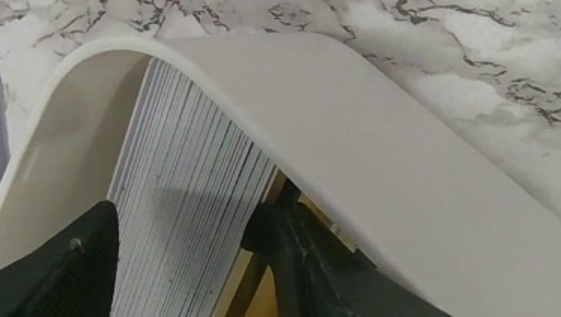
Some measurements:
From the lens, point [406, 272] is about 12 centimeters away.
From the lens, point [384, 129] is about 16 centimeters away.
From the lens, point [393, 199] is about 13 centimeters away.
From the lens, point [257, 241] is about 15 centimeters away.
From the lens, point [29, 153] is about 15 centimeters away.
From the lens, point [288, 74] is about 15 centimeters away.
